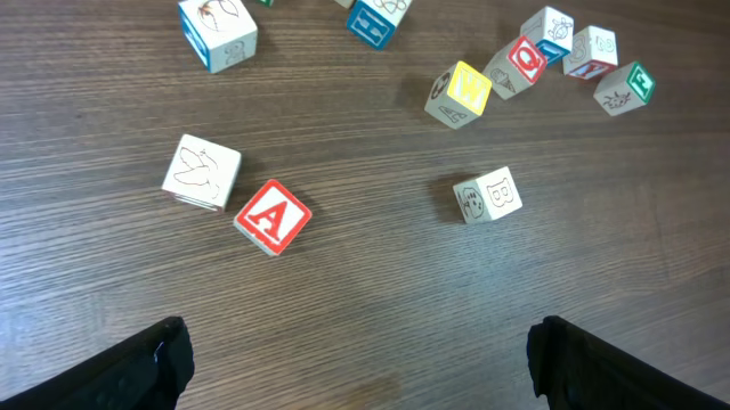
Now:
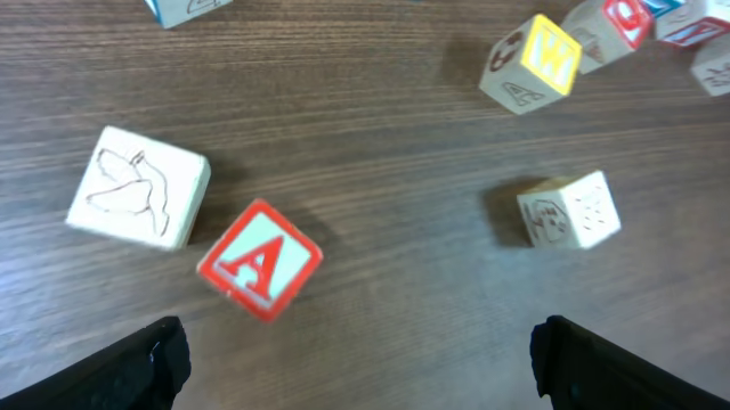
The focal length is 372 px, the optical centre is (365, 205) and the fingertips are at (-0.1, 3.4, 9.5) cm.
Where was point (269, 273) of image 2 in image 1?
[278, 223]
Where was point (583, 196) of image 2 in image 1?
[493, 183]
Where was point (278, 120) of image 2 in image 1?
[283, 132]
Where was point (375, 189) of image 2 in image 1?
[350, 179]
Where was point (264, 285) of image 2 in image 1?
[275, 230]
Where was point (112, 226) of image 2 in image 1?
[186, 192]
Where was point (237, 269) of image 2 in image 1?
[259, 220]
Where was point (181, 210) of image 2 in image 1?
[226, 184]
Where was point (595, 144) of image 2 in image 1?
[516, 150]
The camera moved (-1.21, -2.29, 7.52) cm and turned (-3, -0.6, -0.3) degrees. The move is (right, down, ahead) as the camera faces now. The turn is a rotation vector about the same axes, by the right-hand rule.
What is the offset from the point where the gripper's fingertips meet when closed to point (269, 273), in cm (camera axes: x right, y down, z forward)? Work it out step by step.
In image 1: (278, 223)
Lens distortion: small
Corrected for the turn = (278, 223) rotated by (3, 0.6, 0.3) degrees = (282, 203)
Disparity in y = 203 − 273 = -70 px
Pixels from centre = 203 − 205 = -2 px
Depth = (focal length × move down − pixels from centre × move ahead) / disparity = (372 × (-2.29) − (-2) × 7.52) / (-70) = (-851.88 − (-15.04)) / (-70) = -836.84 / (-70) = 12.0 cm
Right of the camera = (x − centre x) × depth / focal length = (269 − 365) × 12.0 / 372 = -3.1 cm
Down from the camera = (y − centre y) × depth / focal length = (273 − 205) × 12.0 / 372 = 2.2 cm
From the fingertips = (right, down, depth) − fingertips = (-3.1, 2.2, 12.0) − (-0.1, 3.4, 9.5) = (-3.0, -1.2, 2.5) cm
Between the fingers? no
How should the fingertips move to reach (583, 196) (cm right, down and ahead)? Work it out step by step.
In image 1: (493, 183)
Lens distortion: small
Corrected for the turn = (493, 183) rotated by (3, 0.6, 0.3) degrees = (498, 164)
Disparity in x = 498 − 583 = -85 px
Pixels from centre = 498 − 365 = 133 px
Depth = (focal length × move right − pixels from centre × move ahead) / disparity = (372 × (-1.21) − 133 × 7.52) / (-85) = (-450.12 − 1000.16) / (-85) = -1450.28 / (-85) = 17.1 cm
Right of the camera = (x − centre x) × depth / focal length = (583 − 365) × 17.1 / 372 = 10.0 cm
Down from the camera = (y − centre y) × depth / focal length = (196 − 205) × 17.1 / 372 = -0.4 cm
From the fingertips = (right, down, depth) − fingertips = (10.0, -0.4, 17.1) − (-0.1, 3.4, 9.5) = (10.1, -3.8, 7.6) cm
Between the fingers? no
